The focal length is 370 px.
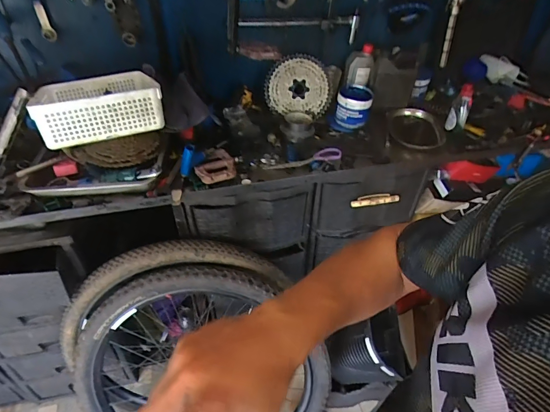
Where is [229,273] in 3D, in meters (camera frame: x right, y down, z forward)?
(-0.119, 0.177, 0.949)

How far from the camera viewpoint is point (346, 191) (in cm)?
100.2

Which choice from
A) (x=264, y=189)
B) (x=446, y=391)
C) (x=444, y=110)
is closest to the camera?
(x=446, y=391)

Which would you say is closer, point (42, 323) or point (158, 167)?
point (158, 167)

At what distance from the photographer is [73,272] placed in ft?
3.144

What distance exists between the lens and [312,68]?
1.083 metres

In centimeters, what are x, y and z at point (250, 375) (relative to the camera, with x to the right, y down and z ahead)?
(-1.8, 12.1, 26.0)

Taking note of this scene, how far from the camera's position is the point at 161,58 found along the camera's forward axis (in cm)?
99.2

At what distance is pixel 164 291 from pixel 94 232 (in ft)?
1.932

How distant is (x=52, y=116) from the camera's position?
0.677m

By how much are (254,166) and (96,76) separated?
467mm

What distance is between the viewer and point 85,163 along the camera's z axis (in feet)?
2.685

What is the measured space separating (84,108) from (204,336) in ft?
1.916

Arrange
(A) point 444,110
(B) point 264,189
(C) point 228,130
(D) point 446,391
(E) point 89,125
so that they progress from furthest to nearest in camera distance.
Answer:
(A) point 444,110 > (C) point 228,130 > (B) point 264,189 > (E) point 89,125 > (D) point 446,391

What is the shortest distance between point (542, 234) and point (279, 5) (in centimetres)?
100.0

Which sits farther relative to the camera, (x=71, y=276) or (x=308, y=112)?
(x=308, y=112)

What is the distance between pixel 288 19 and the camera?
1.085 meters

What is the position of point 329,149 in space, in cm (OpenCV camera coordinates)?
(14.3, -14.7, 95.6)

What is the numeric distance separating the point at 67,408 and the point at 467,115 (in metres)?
1.624

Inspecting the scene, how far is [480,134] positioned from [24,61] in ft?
4.007

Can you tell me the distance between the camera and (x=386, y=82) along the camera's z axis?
112.3 cm

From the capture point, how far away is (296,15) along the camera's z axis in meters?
1.116

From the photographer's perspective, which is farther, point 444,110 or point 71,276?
point 444,110
